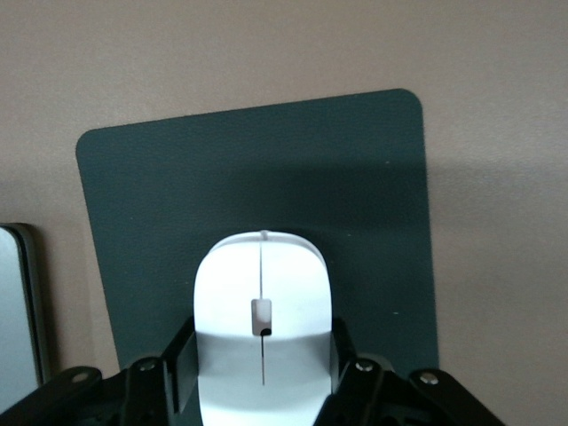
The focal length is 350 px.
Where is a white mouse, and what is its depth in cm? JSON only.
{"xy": [263, 295], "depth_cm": 13.4}
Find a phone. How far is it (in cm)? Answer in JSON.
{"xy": [24, 366], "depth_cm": 16.3}
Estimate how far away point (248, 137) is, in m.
0.161
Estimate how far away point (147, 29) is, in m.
0.155
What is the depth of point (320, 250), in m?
0.167
